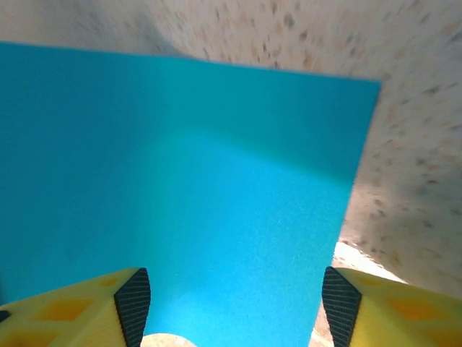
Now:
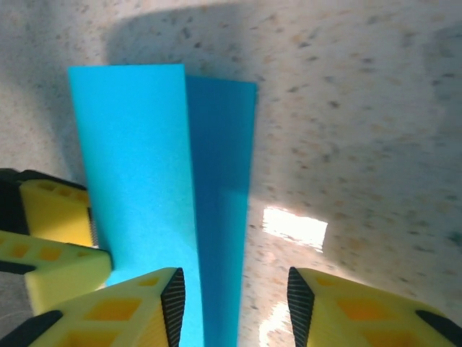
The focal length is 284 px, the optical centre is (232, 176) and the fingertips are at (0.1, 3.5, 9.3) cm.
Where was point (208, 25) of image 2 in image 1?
[320, 13]
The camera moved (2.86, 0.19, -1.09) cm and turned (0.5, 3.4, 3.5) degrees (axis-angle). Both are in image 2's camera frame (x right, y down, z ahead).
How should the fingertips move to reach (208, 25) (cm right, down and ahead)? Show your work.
Same point in image 1: (320, 13)
Lens distortion: small
Corrected for the turn = (320, 13) rotated by (-0.5, -3.4, -3.5) degrees = (292, 14)
Disparity in x = 292 - 208 = 84 px
Pixels from centre = 292 - 232 = 60 px
Depth = (focal length × move right - pixels from centre × move ahead) / disparity = (284 × 2.86 - 60 × (-1.09)) / 84 = (812.24 - (-65.4)) / 84 = 877.64 / 84 = 10.4 cm
Right of the camera = (x - centre x) × depth / focal length = (208 - 232) × 10.4 / 284 = -0.9 cm
Down from the camera = (y - centre y) × depth / focal length = (25 - 176) × 10.4 / 284 = -5.5 cm
Offset = (right, down, depth) - fingertips = (-0.9, -5.5, 10.4) - (0.1, 3.5, 9.3) = (-1.0, -9.0, 1.1) cm
Would closing now pinch that exact spot? no
